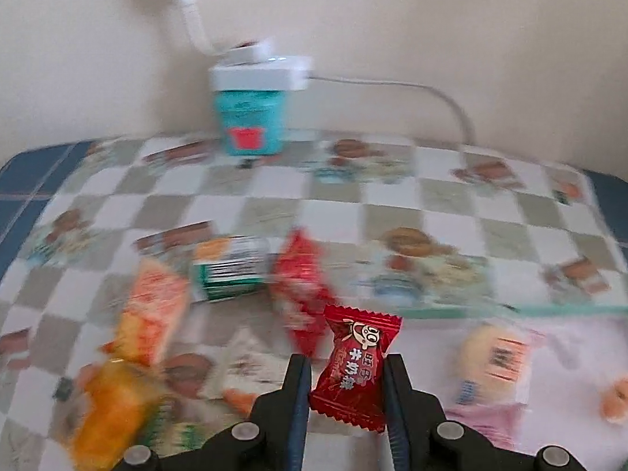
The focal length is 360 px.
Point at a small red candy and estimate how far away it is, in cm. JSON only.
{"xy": [348, 391], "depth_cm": 11.2}
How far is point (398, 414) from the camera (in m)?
0.09
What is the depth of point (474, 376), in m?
0.23
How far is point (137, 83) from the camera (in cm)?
41.3
